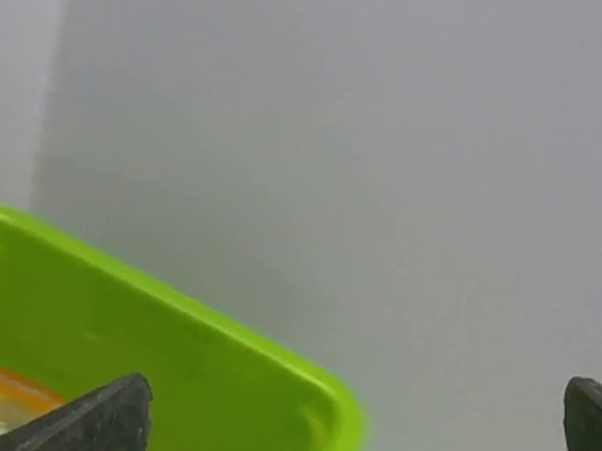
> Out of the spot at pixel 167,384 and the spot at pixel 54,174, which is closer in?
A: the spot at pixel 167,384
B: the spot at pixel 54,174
A
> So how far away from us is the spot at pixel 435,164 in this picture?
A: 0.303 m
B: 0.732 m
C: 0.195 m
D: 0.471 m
D
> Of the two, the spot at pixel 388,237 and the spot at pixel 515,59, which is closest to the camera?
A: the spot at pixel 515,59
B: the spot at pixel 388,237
A
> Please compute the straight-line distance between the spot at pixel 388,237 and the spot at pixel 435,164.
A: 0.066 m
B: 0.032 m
A
